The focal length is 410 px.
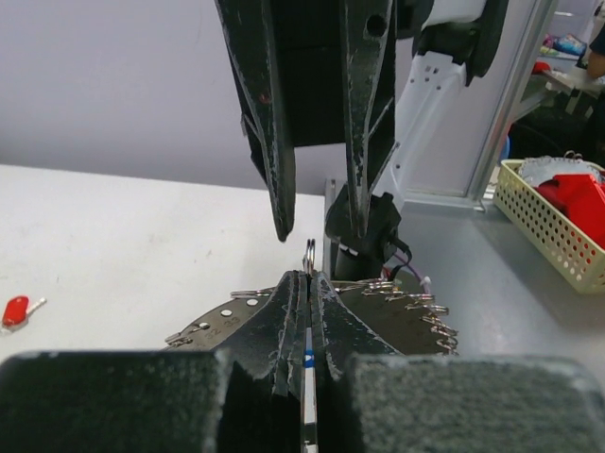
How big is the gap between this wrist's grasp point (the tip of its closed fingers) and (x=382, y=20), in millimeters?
104

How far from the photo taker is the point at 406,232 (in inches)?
27.26

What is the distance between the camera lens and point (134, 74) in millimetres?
729

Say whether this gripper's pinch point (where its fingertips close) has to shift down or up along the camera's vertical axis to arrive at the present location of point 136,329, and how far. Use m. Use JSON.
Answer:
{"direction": "down", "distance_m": 0.099}

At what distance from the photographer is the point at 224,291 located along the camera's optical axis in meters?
0.533

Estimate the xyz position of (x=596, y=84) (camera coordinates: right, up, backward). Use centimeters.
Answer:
(125.7, 60.9, -170.8)

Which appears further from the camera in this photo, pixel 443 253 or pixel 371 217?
pixel 443 253

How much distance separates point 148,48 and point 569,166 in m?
0.783

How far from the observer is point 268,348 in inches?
3.08

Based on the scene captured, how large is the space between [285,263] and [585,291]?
1.458ft

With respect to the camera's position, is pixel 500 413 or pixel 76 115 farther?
pixel 76 115

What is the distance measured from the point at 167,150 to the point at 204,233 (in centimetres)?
25.9

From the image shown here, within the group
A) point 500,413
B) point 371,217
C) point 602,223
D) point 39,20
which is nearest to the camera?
point 500,413

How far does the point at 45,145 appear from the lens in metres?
0.811

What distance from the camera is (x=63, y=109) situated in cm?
76.9

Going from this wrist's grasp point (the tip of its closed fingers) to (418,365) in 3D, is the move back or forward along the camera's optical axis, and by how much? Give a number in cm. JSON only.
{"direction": "back", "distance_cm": 11.6}

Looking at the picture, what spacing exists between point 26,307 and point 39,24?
497 millimetres

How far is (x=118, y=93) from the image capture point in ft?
2.459

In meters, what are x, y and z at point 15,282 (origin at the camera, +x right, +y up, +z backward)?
(-0.359, -0.071, -0.518)

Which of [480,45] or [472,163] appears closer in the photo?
[480,45]

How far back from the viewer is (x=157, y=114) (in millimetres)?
766

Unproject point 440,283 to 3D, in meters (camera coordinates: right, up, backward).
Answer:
(0.200, -0.083, -0.591)

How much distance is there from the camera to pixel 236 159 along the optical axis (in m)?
0.807

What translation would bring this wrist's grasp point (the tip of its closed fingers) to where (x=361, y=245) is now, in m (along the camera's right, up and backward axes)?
(0.066, -0.003, -0.325)

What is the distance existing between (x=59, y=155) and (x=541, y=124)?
235.0 cm

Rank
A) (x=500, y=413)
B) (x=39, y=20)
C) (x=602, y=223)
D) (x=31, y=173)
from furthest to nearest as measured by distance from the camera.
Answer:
1. (x=31, y=173)
2. (x=39, y=20)
3. (x=602, y=223)
4. (x=500, y=413)

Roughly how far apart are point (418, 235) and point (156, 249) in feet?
1.368
